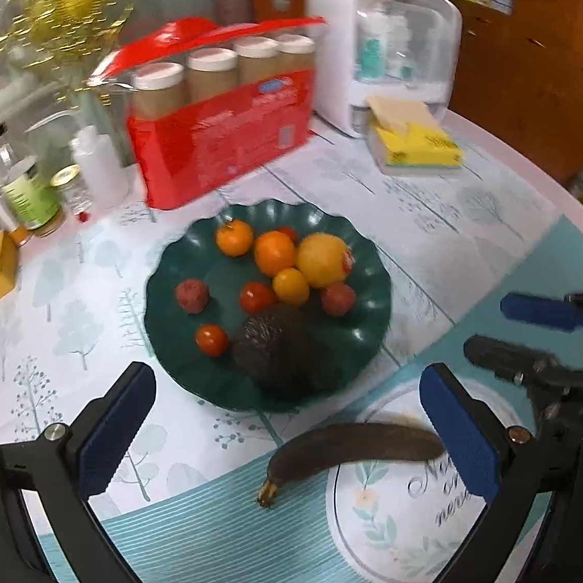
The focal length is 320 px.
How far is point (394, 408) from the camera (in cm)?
24.7
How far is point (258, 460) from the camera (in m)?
0.226
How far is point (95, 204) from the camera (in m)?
0.434
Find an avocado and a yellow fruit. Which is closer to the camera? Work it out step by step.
Avocado: at (275, 350), depth ≈ 22.8 cm
Yellow fruit: at (324, 255), depth ≈ 28.9 cm
Compare the depths: 22.8 < 28.9
Closer to the camera: avocado
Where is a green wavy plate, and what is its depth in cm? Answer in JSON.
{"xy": [352, 339], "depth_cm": 28.1}
